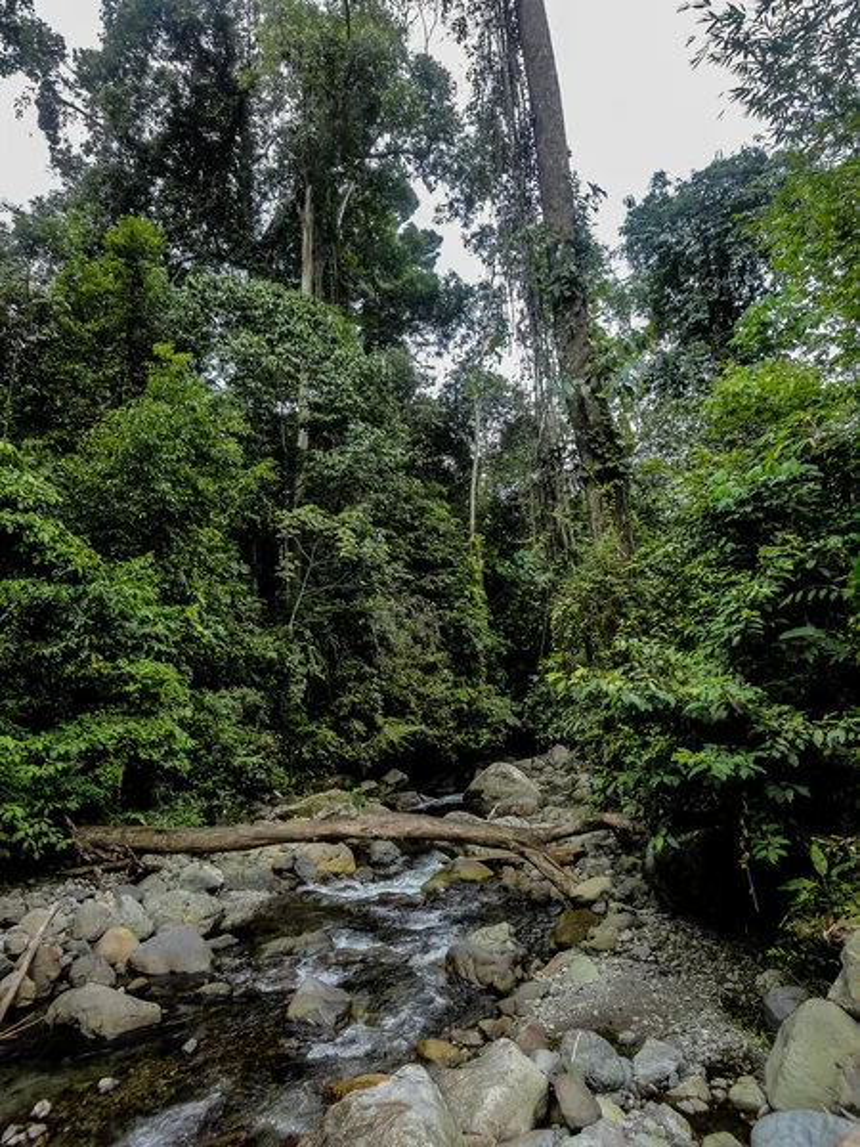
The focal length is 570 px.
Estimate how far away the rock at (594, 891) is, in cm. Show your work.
Opposite edges: (571, 898), (611, 881)
Physical size: about 35.8 cm
Size in the image = sqrt((611 - 571)^2 + (898 - 881)^2) = 43 px
Depth = focal length * physical size / size in the image = 570 * 35.8 / 43 = 474.6 cm
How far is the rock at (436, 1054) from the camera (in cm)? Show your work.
Opposite edges: (416, 1046), (463, 1059)
Physical size: about 26.8 cm
Size in the image = sqrt((463 - 416)^2 + (1059 - 1046)^2) = 49 px
Depth = focal length * physical size / size in the image = 570 * 26.8 / 49 = 311.8 cm
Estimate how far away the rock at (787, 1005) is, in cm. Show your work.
Opposite edges: (803, 989), (768, 1029)
Physical size: about 26.6 cm
Size in the image = sqrt((803 - 768)^2 + (1029 - 989)^2) = 53 px
Depth = focal length * physical size / size in the image = 570 * 26.6 / 53 = 286.1 cm
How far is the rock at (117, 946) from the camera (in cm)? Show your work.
Opposite edges: (129, 929), (106, 961)
Physical size: about 29.9 cm
Size in the image = sqrt((129 - 106)^2 + (961 - 929)^2) = 39 px
Depth = focal length * physical size / size in the image = 570 * 29.9 / 39 = 437.0 cm
